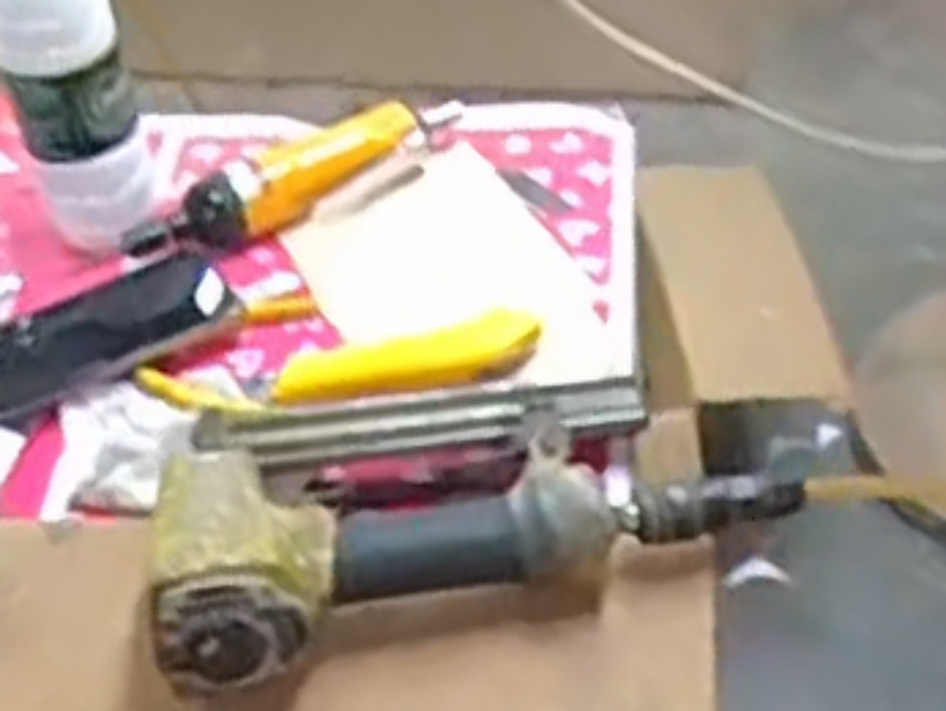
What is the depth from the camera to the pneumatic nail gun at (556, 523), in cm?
72.0
